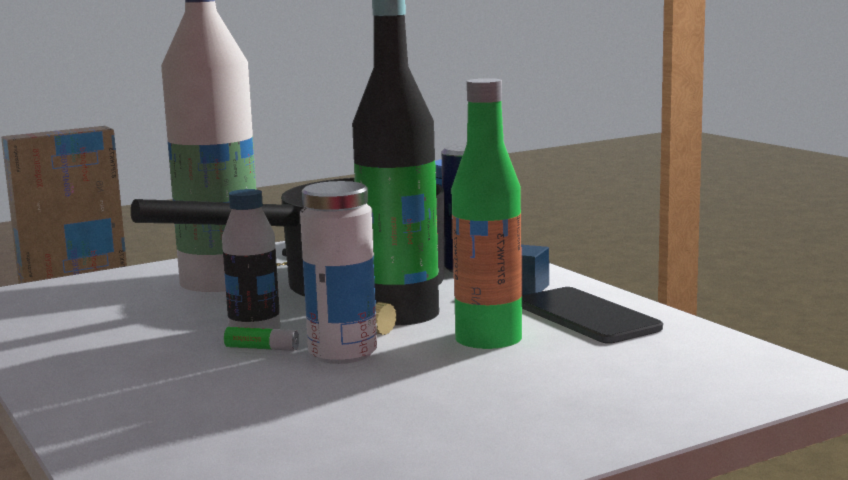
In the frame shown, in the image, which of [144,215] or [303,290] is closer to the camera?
[144,215]

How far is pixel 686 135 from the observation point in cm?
265.5

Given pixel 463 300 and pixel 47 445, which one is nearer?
pixel 47 445

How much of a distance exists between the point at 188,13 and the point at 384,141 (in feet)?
0.91

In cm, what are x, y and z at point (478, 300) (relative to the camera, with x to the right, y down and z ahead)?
(4.7, 5.2, 101.7)

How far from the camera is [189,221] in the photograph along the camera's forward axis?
3.627 feet

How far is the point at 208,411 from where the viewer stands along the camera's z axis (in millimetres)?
906

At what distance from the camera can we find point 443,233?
122.9 centimetres

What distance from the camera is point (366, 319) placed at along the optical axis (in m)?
1.00

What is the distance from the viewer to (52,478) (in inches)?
31.47

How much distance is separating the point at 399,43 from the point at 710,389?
0.41 meters

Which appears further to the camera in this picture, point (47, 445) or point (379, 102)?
point (379, 102)

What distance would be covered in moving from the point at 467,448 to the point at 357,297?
20.7 centimetres

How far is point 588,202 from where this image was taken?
17.787 ft

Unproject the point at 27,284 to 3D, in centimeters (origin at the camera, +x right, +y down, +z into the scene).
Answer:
(-43.0, 4.8, 127.2)

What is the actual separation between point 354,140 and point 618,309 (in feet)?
0.96

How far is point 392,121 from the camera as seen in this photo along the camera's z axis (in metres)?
1.05
